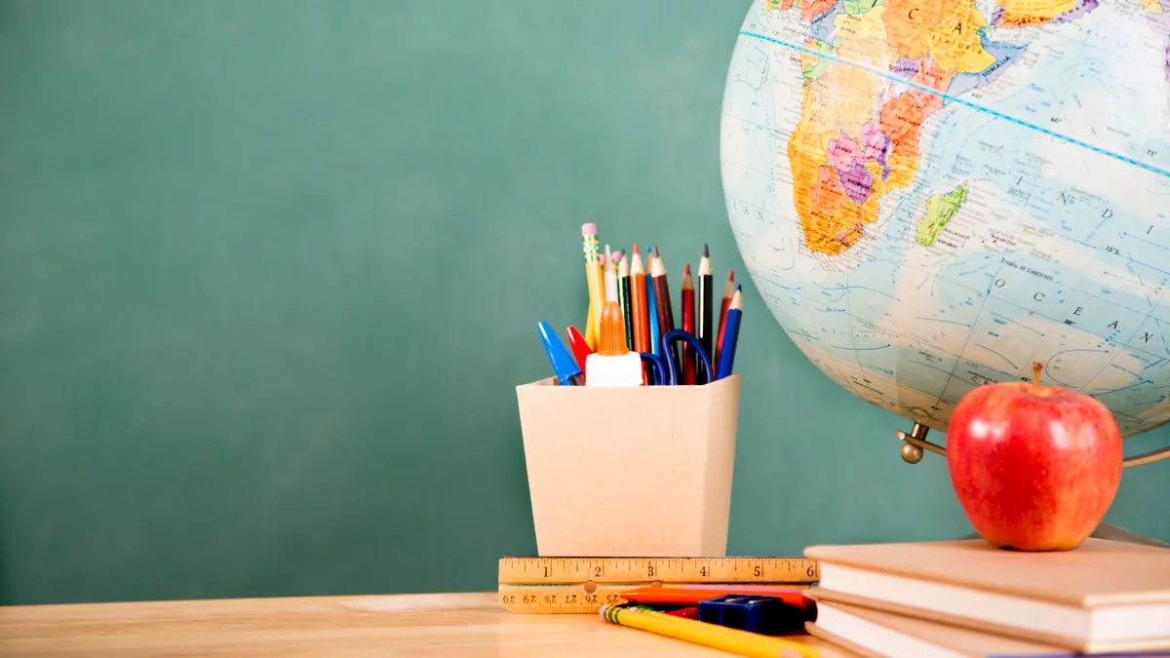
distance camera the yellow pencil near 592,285 around 854 millimeters
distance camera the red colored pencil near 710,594 around 722 millimeters
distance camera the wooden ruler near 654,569 around 748 millimeters
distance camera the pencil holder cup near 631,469 around 777 millimeters
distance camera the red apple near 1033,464 around 650 millimeters
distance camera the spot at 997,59 around 693 millimeters
